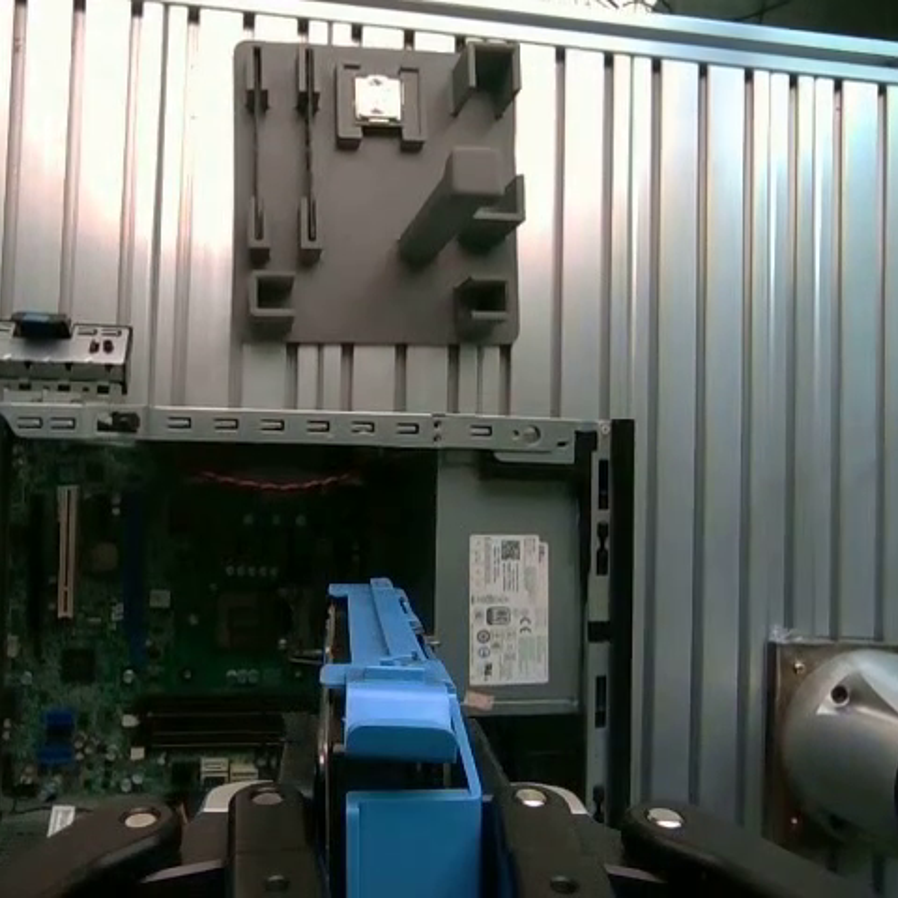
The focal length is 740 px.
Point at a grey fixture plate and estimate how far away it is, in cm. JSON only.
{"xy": [378, 188], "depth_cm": 53.8}
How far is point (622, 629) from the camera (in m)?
0.380
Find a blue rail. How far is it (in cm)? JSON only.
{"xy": [388, 719], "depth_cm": 11.6}
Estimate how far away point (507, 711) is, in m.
0.384
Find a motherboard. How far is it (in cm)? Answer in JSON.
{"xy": [174, 620], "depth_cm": 49.8}
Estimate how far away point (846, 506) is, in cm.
59.0
